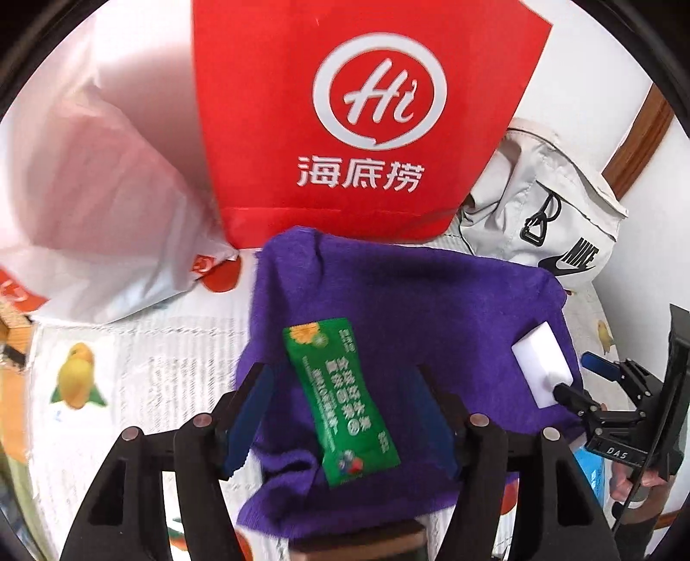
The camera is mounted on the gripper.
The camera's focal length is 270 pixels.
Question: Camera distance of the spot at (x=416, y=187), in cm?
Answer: 19.7 cm

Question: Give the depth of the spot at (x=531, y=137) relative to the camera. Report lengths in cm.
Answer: 16.8 cm

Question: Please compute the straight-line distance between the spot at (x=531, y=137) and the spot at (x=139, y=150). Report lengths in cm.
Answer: 32.4 cm

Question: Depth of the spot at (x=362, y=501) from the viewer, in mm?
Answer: 150 mm

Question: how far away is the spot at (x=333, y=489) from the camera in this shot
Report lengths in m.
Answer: 0.152 m

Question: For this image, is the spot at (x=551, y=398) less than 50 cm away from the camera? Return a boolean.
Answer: True

